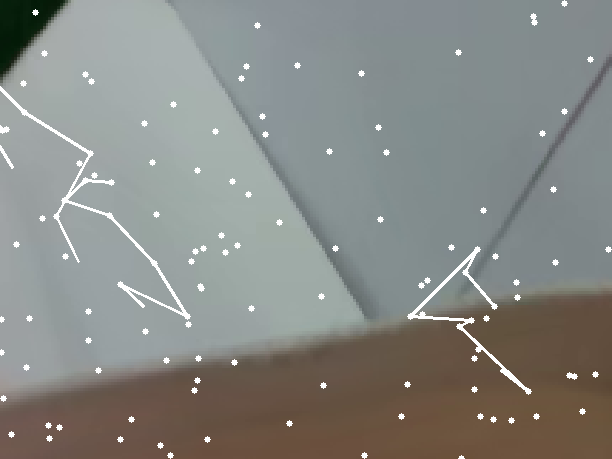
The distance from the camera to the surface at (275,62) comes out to 62 centimeters.
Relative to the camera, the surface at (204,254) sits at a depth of 52 centimeters.
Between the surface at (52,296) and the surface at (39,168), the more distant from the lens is the surface at (39,168).
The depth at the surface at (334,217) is 57 centimeters.
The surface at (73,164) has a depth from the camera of 53 centimeters.
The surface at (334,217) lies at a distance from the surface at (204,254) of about 8 centimeters.
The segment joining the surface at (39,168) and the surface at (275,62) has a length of 16 centimeters.
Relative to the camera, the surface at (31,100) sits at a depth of 56 centimeters.
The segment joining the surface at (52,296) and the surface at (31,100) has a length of 15 centimeters.
